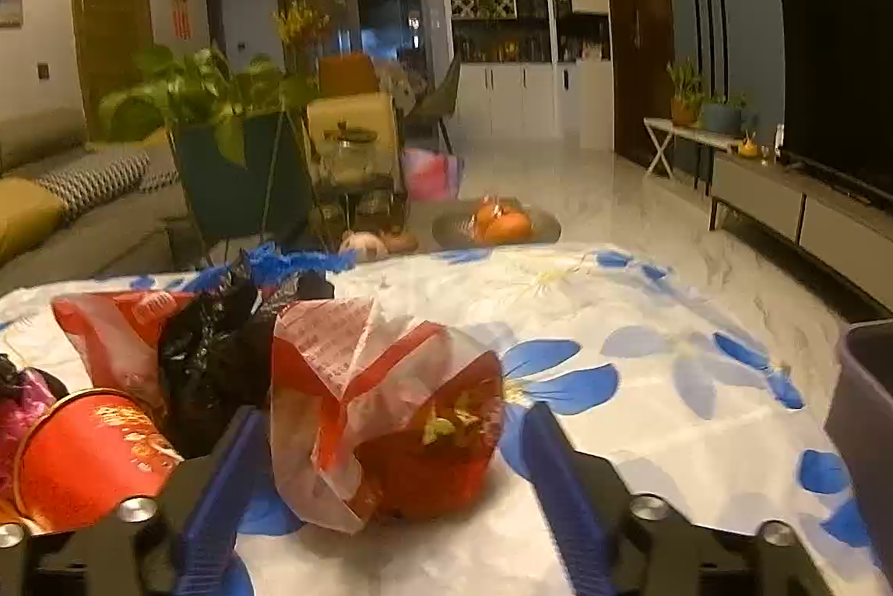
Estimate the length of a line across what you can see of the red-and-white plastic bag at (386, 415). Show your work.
True size ~ 7.0 cm
Edge pixels: (386, 315), (386, 515)
Apparent size = 515 - 315 = 200 px
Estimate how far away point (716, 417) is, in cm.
17.9
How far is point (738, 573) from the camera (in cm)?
5.3
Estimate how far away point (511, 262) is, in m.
0.37
